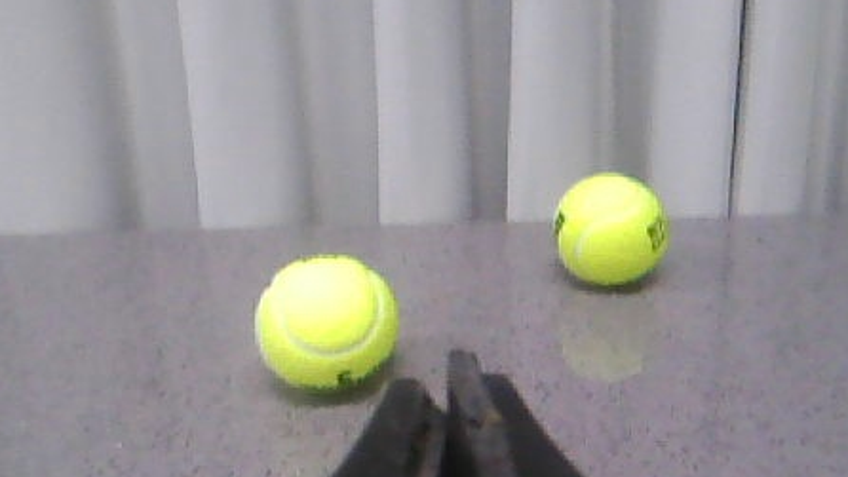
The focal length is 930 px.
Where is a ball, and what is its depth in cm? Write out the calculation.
Pixel: (329, 310)
Opposite edges: (255, 323), (398, 323)
Size in pixels = 398 - 255 = 143 px
True size ≈ 6.7 cm
Distance from the camera = focal length × true size / size in pixels = 930 × 6.7 / 143 = 43.6 cm
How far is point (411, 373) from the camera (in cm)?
47.2
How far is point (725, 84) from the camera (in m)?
0.657
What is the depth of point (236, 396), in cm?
45.7
